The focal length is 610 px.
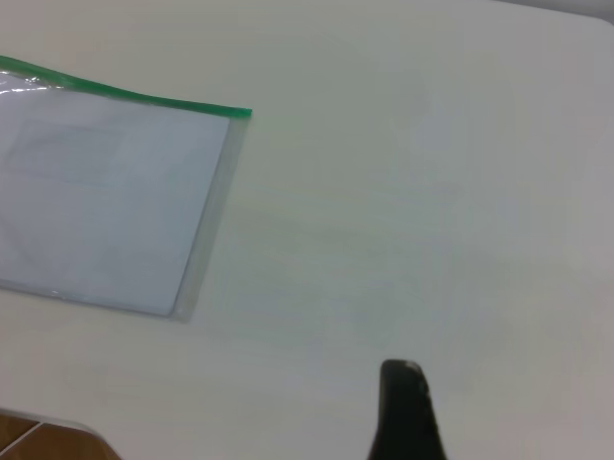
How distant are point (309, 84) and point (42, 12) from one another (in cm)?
29.8

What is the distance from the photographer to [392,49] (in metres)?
0.679

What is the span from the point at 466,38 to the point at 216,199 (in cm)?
34.8

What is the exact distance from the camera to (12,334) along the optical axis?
1.567 ft

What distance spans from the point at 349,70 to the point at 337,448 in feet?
1.275

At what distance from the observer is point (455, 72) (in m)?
0.668

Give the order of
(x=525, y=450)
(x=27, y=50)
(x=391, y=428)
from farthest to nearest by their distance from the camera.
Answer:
(x=27, y=50) > (x=525, y=450) > (x=391, y=428)

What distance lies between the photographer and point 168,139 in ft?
1.931

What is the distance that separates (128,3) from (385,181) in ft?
1.160

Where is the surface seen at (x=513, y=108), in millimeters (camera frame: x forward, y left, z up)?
(646, -213, 126)

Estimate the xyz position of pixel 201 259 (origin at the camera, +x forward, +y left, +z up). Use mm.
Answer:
(524, 90, -25)

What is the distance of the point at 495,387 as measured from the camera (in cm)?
48.8

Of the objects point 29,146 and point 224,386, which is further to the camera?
point 29,146

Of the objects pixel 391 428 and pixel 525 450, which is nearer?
pixel 391 428

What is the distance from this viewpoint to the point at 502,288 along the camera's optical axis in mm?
534

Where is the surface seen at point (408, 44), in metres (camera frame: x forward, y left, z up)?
(0.684, -0.111, 0.204)

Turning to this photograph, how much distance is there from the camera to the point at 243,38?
2.196ft

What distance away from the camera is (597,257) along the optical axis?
558 mm

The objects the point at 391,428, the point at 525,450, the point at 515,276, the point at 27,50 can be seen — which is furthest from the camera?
the point at 27,50

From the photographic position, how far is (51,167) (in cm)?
56.0

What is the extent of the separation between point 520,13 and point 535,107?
14.7 centimetres

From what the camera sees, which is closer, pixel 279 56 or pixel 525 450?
pixel 525 450

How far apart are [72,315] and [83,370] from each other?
1.86 inches
